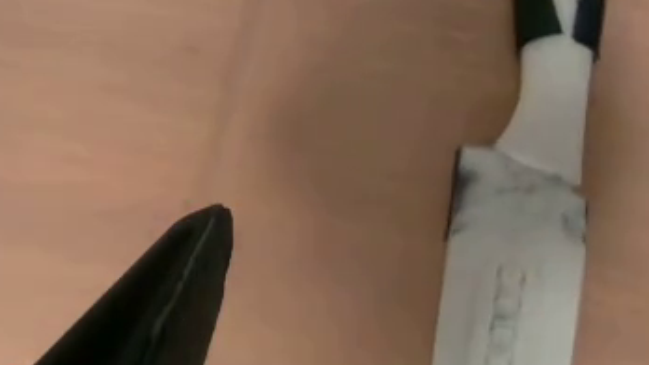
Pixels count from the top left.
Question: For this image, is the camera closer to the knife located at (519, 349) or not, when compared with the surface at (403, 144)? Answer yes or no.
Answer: Yes.

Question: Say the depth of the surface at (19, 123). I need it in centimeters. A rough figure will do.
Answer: Roughly 24 cm.

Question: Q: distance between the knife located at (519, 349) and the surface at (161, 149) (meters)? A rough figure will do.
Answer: They're about 0.14 m apart.

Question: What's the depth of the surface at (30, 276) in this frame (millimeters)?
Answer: Approximately 221 mm.

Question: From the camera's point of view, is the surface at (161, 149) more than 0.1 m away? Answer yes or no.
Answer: Yes.

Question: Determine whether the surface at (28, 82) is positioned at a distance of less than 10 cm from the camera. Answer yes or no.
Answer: No.

